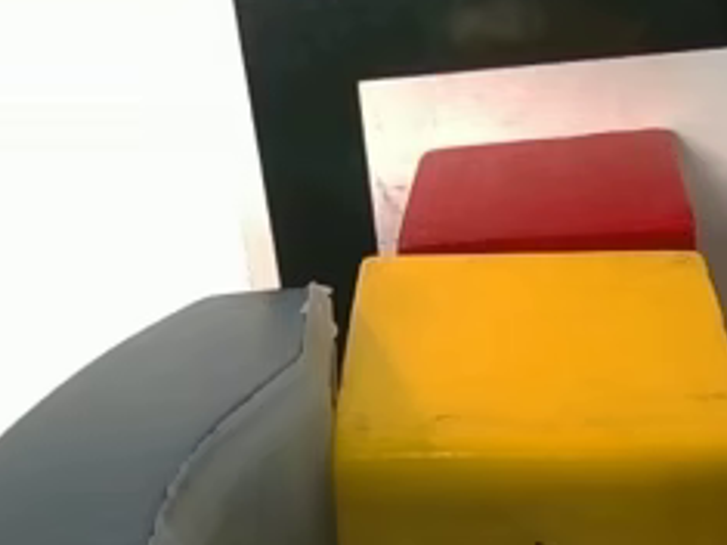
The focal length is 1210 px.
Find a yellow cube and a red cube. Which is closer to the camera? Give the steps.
Yellow cube: at (539, 456), depth ≈ 11.3 cm
Red cube: at (601, 193), depth ≈ 17.0 cm
Comparison: 11.3 < 17.0
Answer: yellow cube
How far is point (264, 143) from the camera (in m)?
0.201
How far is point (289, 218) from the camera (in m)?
0.207
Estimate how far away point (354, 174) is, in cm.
20.1
